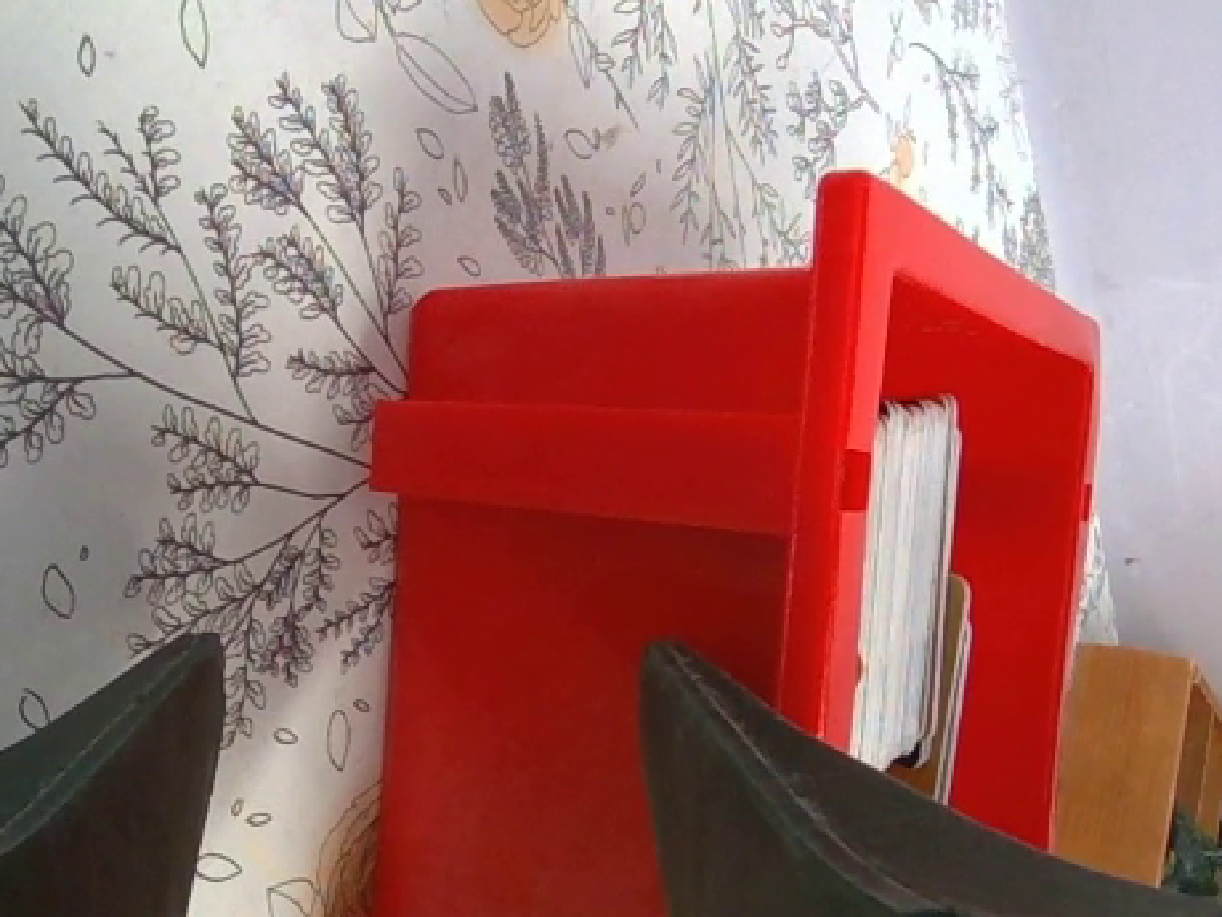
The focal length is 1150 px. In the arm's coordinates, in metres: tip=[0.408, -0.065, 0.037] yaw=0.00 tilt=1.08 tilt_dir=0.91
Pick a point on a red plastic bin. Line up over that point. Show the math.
Red plastic bin: pixel (628, 437)
Going straight down, the gripper lands at: (272, 626)
Offset right in the picture ≈ 0.020 m
Offset up in the picture ≈ 0.029 m
Picture right, in the arm's axes = (cos(yaw), sin(yaw)) = (cos(0.00), sin(0.00)) = (1.000, 0.000)
Picture up, in the arm's axes = (-sin(yaw), cos(yaw)) = (0.000, 1.000)
Move = offset right · picture right + offset up · picture up = 0.020 · (1.000, 0.000) + 0.029 · (0.000, 1.000) = (0.020, 0.029) m
Goal = tip + move = (0.408, -0.065) + (0.020, 0.029) = (0.428, -0.036) m
Distance to move = √(0.020² + 0.029²) = 0.035 m
Lined up to begin with (within 0.02 m)? 0.035 ≥ 0.02, so no
